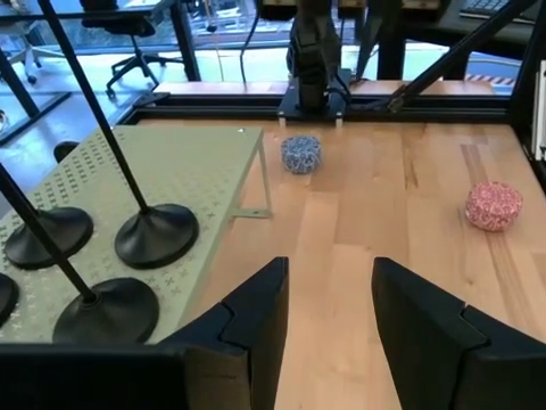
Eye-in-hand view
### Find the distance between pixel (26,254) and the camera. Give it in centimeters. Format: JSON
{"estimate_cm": 31.1}

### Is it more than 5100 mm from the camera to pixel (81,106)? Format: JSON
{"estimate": false}

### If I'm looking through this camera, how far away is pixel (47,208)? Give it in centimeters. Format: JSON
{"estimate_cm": 37.0}

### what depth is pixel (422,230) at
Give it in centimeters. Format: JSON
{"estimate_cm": 47.2}

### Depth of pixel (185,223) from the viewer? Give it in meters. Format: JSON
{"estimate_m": 0.315}

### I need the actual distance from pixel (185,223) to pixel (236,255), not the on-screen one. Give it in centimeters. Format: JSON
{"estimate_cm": 17.5}

